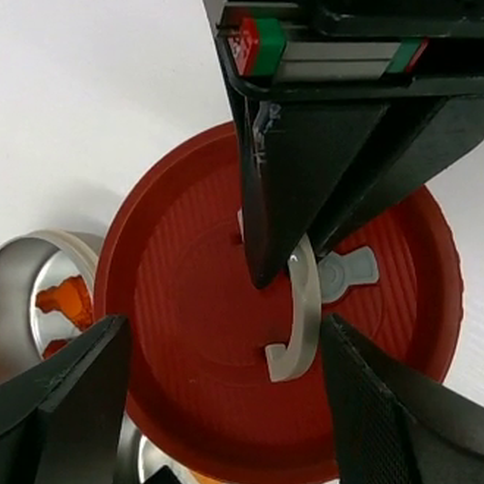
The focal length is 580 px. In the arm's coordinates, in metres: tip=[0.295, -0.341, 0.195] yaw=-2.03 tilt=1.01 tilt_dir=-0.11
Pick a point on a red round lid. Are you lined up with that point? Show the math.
Red round lid: at (204, 401)
Going straight down, the gripper lands at: (261, 322)
Offset right in the picture ≈ -0.015 m
Offset up in the picture ≈ -0.023 m
Picture right, in the arm's axes = (cos(yaw), sin(yaw)) = (cos(-2.03), sin(-2.03)) = (-0.443, -0.896)
Picture up, in the arm's axes = (-sin(yaw), cos(yaw)) = (0.896, -0.443)
Move = offset right × picture right + offset up × picture up = -0.015 × (-0.443, -0.896) + (-0.023) × (0.896, -0.443) = (-0.014, 0.024) m
New position = tip + move = (0.295, -0.341) + (-0.014, 0.024) = (0.281, -0.317) m
Distance to move = √((-0.014)² + 0.024²) = 0.028 m
Lined up (within 0.02 m)? 0.028 ≥ 0.02, so no
